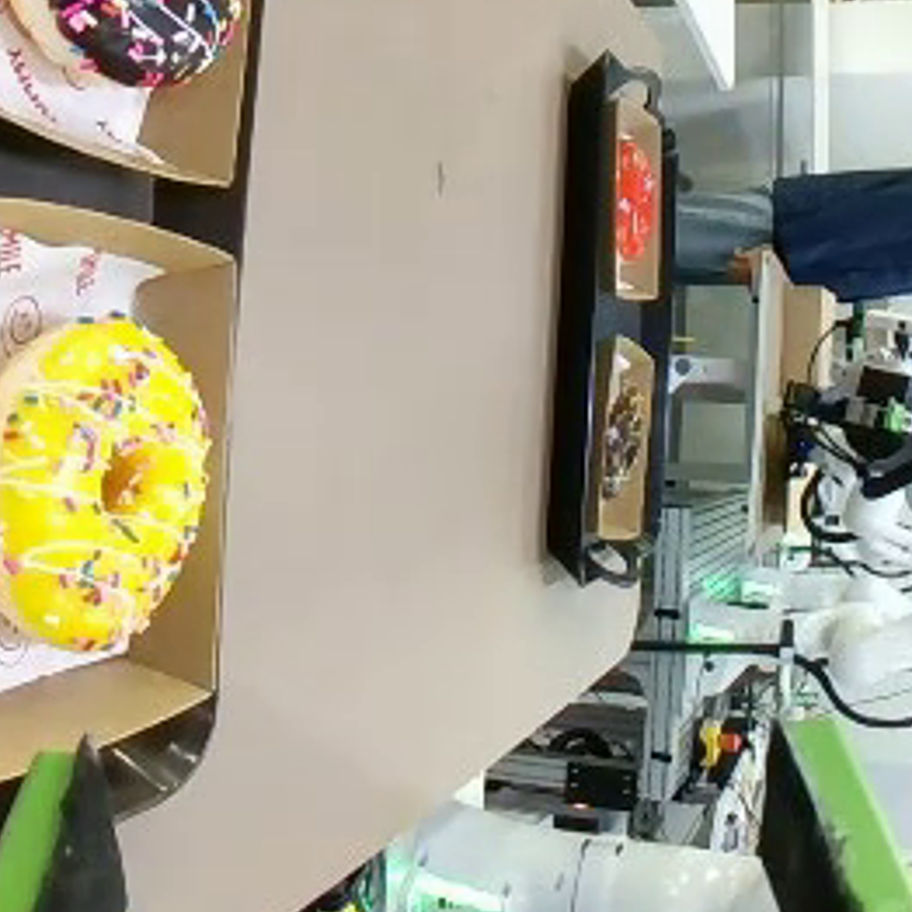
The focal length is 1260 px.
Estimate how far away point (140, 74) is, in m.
0.341
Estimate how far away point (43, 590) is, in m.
0.314
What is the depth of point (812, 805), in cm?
11.9
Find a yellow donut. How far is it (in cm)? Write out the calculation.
Position in the image: (85, 440)
Opposite edges: (69, 645), (94, 322)
Size in pixels = sqrt((94 - 69)^2 + (645 - 322)^2) = 324 px
True size ≈ 8.8 cm
Distance from the camera = focal length * true size / size in pixels = 1260 * 8.8 / 324 = 34.2 cm
